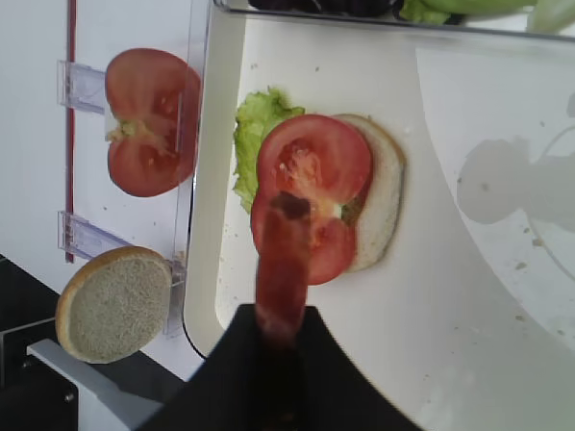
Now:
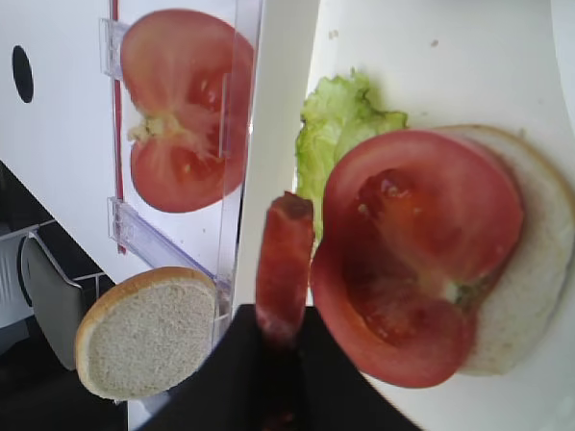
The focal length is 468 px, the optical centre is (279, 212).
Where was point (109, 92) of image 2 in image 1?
[62, 119]
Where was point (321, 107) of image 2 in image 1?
[249, 112]
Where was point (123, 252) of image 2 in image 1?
[71, 259]
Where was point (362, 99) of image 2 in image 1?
[276, 103]
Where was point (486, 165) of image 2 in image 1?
[348, 129]
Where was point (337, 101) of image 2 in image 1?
[259, 107]
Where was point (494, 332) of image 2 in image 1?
[365, 236]
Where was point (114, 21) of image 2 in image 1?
[71, 62]
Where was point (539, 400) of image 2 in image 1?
[397, 281]
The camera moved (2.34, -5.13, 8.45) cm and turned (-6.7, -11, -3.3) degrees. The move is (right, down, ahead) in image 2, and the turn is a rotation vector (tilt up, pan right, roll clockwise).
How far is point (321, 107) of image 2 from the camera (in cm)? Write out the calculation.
In image 1: (249, 112)
Lens distortion: small
Corrected for the turn = (249, 112) rotated by (6.7, 11, 3.3) degrees = (347, 53)
Shift in y = 53 - 107 = -54 px
Pixels from centre = 53 - 212 = -159 px
Depth = (focal length * move down - pixels from centre * move ahead) / shift = (468 * (-5.13) - (-159) * 8.45) / (-54) = (-2400.84 - (-1343.55)) / (-54) = -1057.29 / (-54) = 19.6 cm
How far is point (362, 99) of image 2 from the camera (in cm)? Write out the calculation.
In image 1: (276, 103)
Lens distortion: small
Corrected for the turn = (276, 103) rotated by (6.7, 11, 3.3) degrees = (377, 43)
Shift in y = 43 - 99 = -56 px
Pixels from centre = 43 - 212 = -169 px
Depth = (focal length * move down - pixels from centre * move ahead) / shift = (468 * (-5.13) - (-169) * 8.45) / (-56) = (-2400.84 - (-1428.05)) / (-56) = -972.79 / (-56) = 17.4 cm
